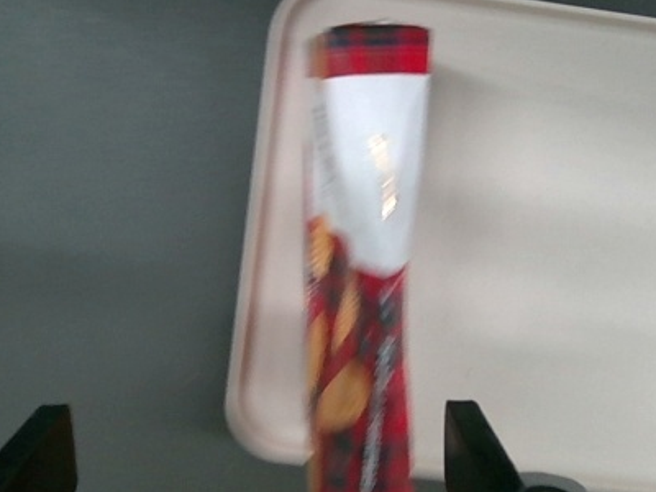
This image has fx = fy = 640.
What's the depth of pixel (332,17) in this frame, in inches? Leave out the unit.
12.5

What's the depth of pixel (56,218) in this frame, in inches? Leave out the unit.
13.2

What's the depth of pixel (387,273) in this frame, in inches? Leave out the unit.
10.0

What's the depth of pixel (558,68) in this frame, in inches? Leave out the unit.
13.1

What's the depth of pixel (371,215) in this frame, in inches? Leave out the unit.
9.7

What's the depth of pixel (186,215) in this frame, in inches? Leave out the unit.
13.3

